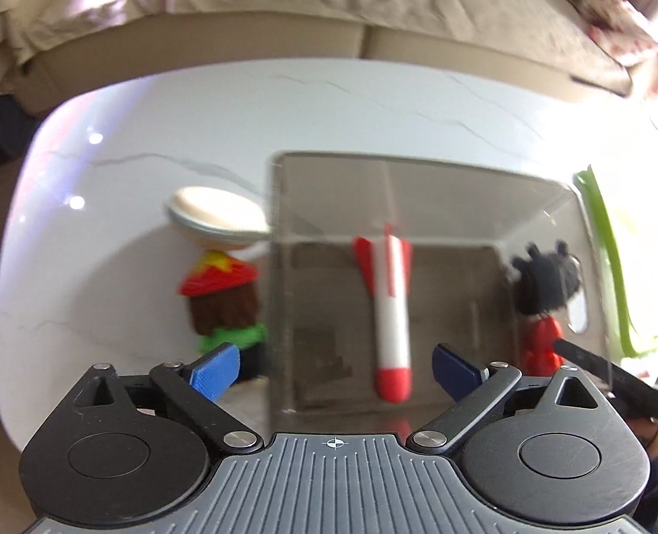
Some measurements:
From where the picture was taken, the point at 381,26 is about 70.8 centimetres away.
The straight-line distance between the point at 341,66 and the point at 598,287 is 53.4 centimetres.
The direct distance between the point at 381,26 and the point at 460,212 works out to 73.5 centimetres.
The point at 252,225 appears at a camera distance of 28.5 centimetres.
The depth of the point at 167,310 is 31.0 centimetres.
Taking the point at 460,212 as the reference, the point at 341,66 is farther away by 13.0 centimetres.
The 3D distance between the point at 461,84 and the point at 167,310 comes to 55.7 centimetres.
